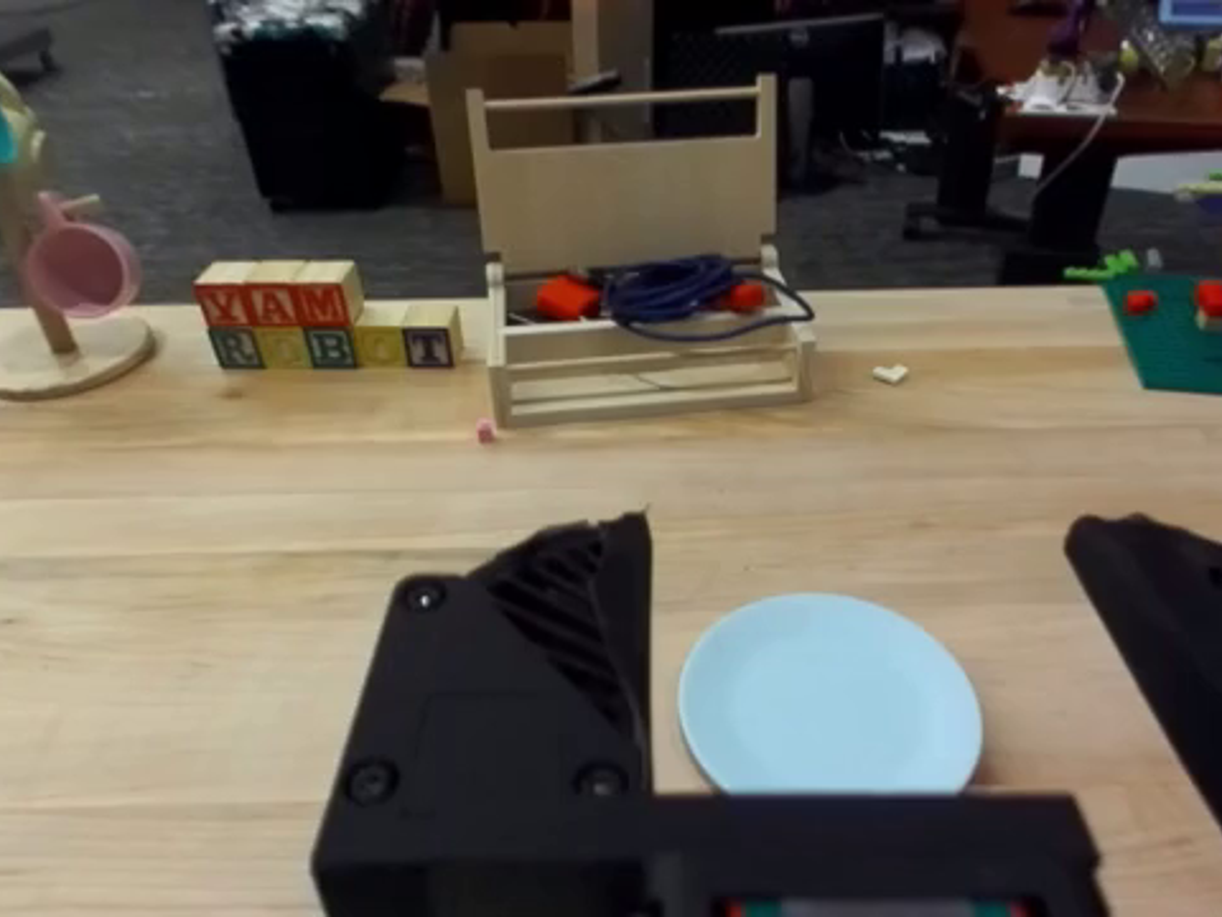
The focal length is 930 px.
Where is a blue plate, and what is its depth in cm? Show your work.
Location: (826, 704)
Edge pixels: (681, 692), (973, 692)
Size in the image = 973 − 681 = 292 px
Actual size ≈ 11.4 cm
Depth = focal length × actual size / size in the image = 930 × 11.4 / 292 = 36.3 cm
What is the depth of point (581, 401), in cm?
53.2
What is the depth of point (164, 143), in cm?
379.7
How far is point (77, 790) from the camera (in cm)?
34.2
